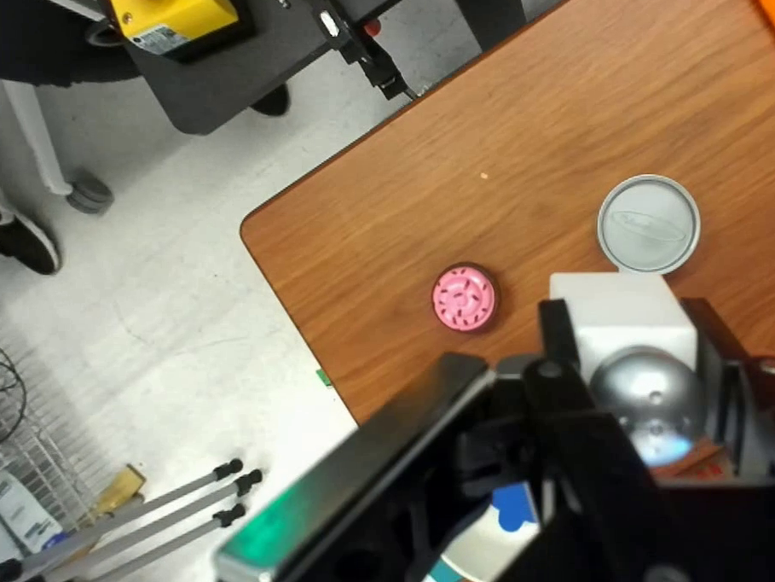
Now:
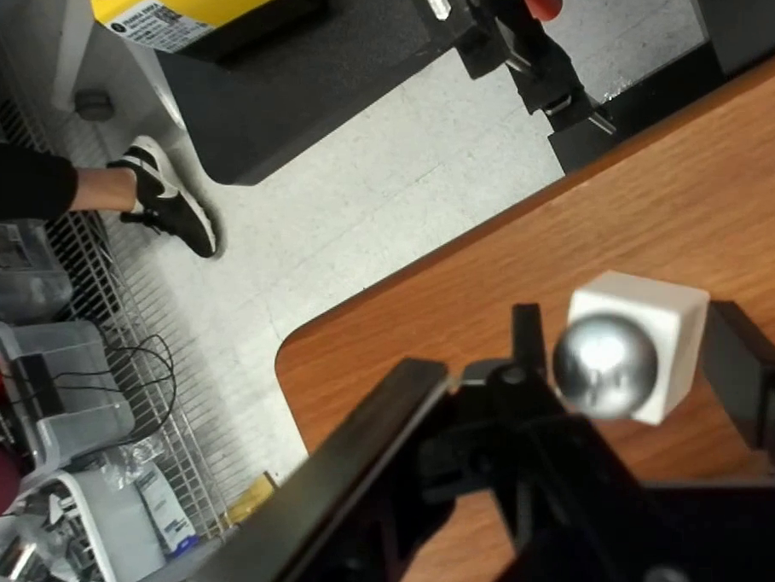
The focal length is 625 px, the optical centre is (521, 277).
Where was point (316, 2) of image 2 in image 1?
[249, 27]
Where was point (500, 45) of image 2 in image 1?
[358, 48]
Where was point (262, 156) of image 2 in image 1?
[216, 112]
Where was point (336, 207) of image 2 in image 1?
[180, 206]
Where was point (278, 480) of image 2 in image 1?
[144, 470]
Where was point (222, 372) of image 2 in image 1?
[71, 376]
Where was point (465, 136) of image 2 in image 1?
[298, 134]
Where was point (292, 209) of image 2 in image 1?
[134, 212]
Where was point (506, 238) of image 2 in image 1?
[374, 142]
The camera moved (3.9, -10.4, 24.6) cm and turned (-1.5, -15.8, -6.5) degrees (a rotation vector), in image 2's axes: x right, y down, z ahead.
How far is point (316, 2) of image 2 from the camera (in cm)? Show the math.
In image 1: (249, 27)
Lens distortion: small
Without the rotation = (249, 27) rotated by (1.5, 15.8, 6.5) degrees = (462, 8)
Parallax in x = 462 - 316 = 146 px
Pixels from centre = 462 - 521 = -59 px
Depth = (focal length * move right - pixels from centre * move ahead) / parallax = (625 * 3.9 - (-59) * 24.6) / 146 = (2437.5 - (-1451.4)) / 146 = 3888.9 / 146 = 26.6 cm
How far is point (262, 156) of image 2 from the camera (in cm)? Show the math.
In image 1: (216, 112)
Lens distortion: small
Without the rotation = (216, 112) rotated by (1.5, 15.8, 6.5) degrees = (426, 87)
Parallax in x = 426 - 262 = 164 px
Pixels from centre = 426 - 521 = -95 px
Depth = (focal length * move right - pixels from centre * move ahead) / parallax = (625 * 3.9 - (-95) * 24.6) / 164 = (2437.5 - (-2337)) / 164 = 4774.5 / 164 = 29.1 cm
